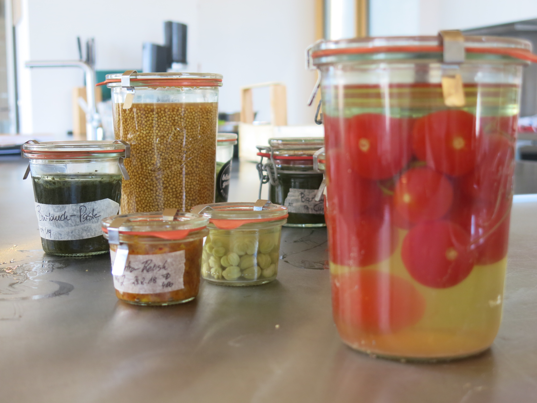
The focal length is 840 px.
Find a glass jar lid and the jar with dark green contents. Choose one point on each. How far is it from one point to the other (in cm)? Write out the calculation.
Glass jar lid: pixel (164, 79), depth ~ 73.1 cm
Jar with dark green contents: pixel (76, 192), depth ~ 72.4 cm
Gap in the image plane ~ 12.4 cm
Depth gap = 73.1 - 72.4 = 0.7 cm
Straight-line distance = sqrt(gap in the image plane**2 + depth gap**2) = sqrt(12.4**2 + 0.7**2) = 12.4 cm
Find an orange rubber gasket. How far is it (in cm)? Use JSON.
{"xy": [171, 81], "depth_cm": 73.3}
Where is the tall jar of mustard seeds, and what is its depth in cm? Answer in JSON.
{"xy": [166, 138], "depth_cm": 74.1}
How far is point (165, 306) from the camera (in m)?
0.613
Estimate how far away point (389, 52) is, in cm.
49.9
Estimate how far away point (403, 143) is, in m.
0.506
